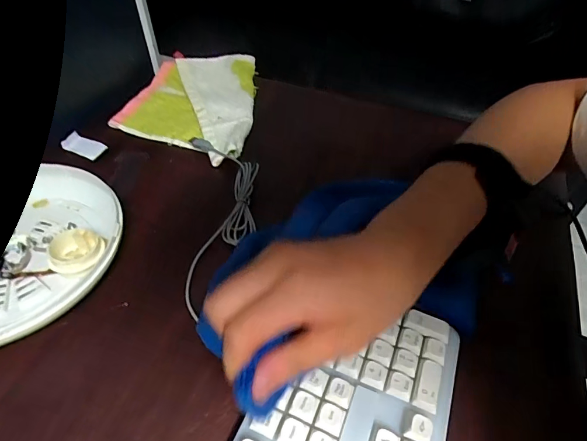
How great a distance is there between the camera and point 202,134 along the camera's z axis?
1.649ft

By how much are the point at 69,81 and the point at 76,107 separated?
0.129ft

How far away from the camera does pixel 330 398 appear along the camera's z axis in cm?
27.1

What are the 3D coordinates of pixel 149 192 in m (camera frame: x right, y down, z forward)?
(-0.159, -0.031, 0.434)

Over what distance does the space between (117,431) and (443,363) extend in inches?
9.45

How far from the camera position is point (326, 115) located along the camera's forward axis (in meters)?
0.652

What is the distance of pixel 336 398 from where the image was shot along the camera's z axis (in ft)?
0.890

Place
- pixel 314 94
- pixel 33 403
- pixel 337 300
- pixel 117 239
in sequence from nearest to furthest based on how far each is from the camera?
pixel 337 300 → pixel 33 403 → pixel 117 239 → pixel 314 94

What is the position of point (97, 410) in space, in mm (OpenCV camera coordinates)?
(-141, 137, 282)

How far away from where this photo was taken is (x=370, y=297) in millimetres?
203

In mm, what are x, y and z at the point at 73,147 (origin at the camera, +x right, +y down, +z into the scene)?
(-269, -89, 479)

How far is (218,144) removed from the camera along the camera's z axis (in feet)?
1.568

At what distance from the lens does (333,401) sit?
0.270 meters

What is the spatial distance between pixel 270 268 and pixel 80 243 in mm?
244

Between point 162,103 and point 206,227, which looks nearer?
point 206,227

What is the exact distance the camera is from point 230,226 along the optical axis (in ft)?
1.315

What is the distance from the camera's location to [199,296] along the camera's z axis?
34.1 cm

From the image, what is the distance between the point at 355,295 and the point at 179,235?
0.244 m

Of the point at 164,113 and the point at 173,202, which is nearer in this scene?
the point at 173,202

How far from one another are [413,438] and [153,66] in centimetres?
58.0

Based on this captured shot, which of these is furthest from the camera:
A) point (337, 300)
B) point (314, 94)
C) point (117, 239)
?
point (314, 94)

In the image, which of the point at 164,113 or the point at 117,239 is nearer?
the point at 117,239

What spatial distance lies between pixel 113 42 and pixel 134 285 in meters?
0.389
